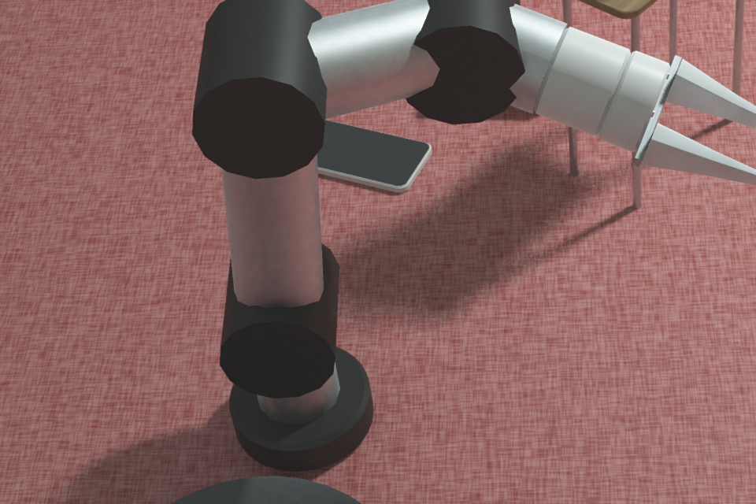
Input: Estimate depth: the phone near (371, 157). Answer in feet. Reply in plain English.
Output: Looks like 5.3 ft.
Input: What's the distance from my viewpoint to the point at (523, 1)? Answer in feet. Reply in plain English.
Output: Estimated at 5.9 ft.
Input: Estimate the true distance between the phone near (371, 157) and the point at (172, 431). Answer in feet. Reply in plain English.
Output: The distance is about 1.2 ft.
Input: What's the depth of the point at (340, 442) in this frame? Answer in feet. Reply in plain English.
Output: The point at (340, 442) sits about 4.5 ft away.
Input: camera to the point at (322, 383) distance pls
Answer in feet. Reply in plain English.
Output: The depth is 4.3 ft.
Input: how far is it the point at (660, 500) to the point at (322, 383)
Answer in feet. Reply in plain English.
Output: They're about 0.9 ft apart.
